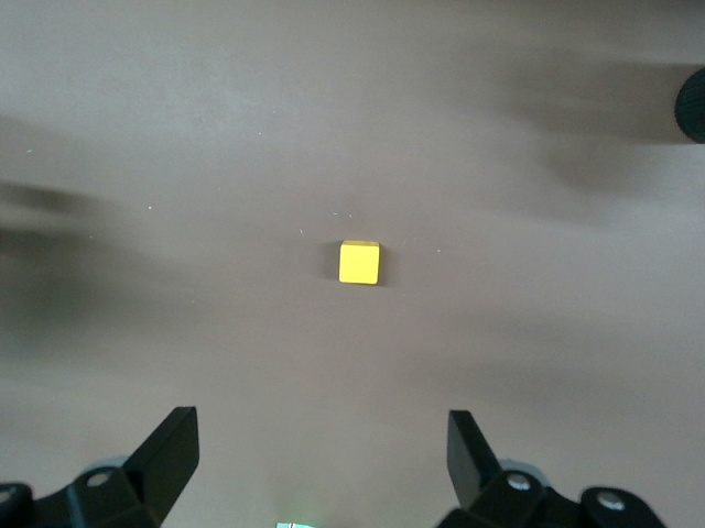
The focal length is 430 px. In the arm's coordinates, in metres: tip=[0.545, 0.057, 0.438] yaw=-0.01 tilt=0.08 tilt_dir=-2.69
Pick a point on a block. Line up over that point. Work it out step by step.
Block: pixel (359, 261)
Spot straight below the gripper: (365, 266)
Gap right in the picture ~ -0.008 m
Gap up in the picture ~ 0.006 m
Picture right, in the arm's axes = (cos(yaw), sin(yaw)) = (cos(-0.01), sin(-0.01)) = (1.000, -0.010)
Picture up, in the arm's axes = (-sin(yaw), cos(yaw)) = (0.010, 1.000)
Move = gap right * picture right + gap up * picture up = -0.008 * (1.000, -0.010) + 0.006 * (0.010, 1.000) = (-0.008, 0.006) m
Goal = tip + move = (0.545, 0.057) + (-0.008, 0.006) = (0.537, 0.063) m
Length of the move = sqrt((-0.008)**2 + 0.006**2) = 0.010 m
Lined up before moving (within 0.02 m)? 0.010 < 0.02, so yes
